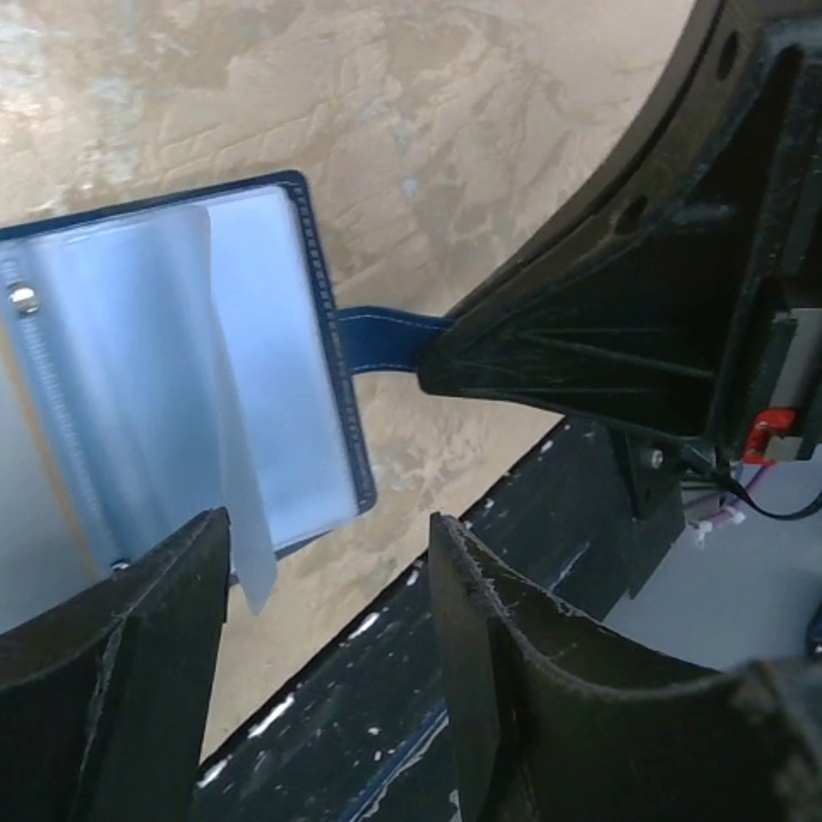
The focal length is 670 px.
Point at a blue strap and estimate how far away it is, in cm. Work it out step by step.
Position in the image: (381, 338)
Edge pixels: (394, 310), (398, 369)
Size in pixels = sqrt((398 - 394)**2 + (369 - 310)**2) = 59 px
True size ~ 1.8 cm
Distance = focal length * true size / size in pixels = 670 * 1.8 / 59 = 20.4 cm
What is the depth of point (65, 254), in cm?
14.0
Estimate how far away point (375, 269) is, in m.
0.214
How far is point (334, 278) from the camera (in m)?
0.204
